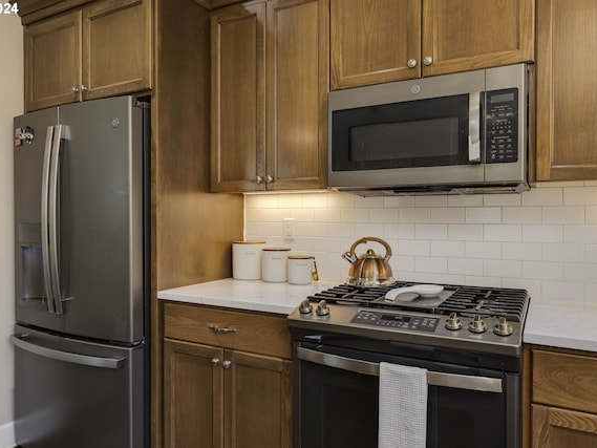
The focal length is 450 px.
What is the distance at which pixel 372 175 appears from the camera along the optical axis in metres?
1.86

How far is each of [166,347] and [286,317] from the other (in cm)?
67

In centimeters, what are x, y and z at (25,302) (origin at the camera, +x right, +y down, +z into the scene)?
(-140, 41, 236)

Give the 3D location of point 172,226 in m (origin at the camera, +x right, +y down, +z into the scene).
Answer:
(-0.58, 0.01, 2.12)

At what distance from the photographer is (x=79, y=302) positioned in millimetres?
2122

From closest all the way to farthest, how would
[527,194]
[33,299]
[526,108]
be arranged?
[526,108], [527,194], [33,299]

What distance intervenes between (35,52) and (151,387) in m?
1.86

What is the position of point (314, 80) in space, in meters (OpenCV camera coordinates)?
(0.07, -0.65, 2.04)

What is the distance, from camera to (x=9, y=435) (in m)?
2.47

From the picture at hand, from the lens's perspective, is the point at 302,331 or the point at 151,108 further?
the point at 151,108

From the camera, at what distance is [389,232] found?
223 centimetres

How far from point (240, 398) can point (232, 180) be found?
102 cm

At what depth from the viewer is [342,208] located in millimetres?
2348

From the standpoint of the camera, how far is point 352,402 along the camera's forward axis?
5.12ft

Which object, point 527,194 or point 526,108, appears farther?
point 527,194

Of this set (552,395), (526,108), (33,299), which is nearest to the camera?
(552,395)

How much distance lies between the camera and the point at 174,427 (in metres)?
2.04

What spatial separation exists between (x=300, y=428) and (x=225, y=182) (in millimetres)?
1210

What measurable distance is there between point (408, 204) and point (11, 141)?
2123mm

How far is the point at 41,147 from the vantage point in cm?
225

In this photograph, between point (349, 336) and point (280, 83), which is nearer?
point (349, 336)

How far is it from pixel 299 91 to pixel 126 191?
0.89 meters

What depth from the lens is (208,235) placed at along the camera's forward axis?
235 cm
